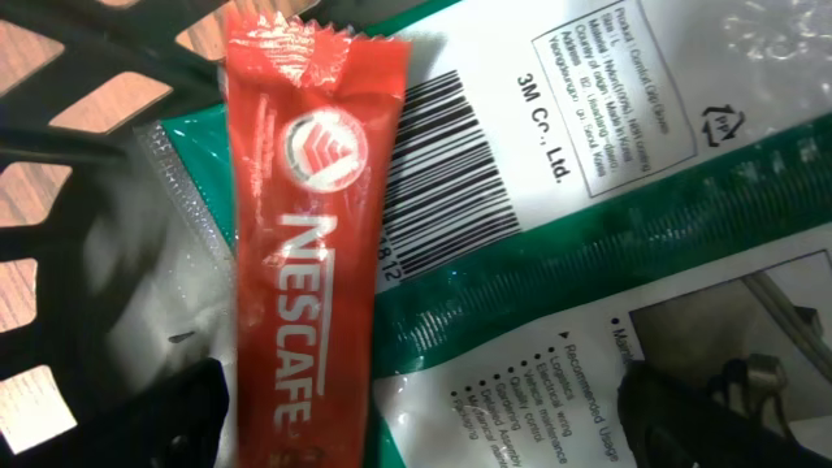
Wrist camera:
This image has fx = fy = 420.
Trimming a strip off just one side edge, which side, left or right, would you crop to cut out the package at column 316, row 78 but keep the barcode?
left
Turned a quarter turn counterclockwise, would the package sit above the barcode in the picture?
no
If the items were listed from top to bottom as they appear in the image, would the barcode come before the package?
no
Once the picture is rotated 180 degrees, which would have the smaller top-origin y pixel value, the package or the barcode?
the barcode
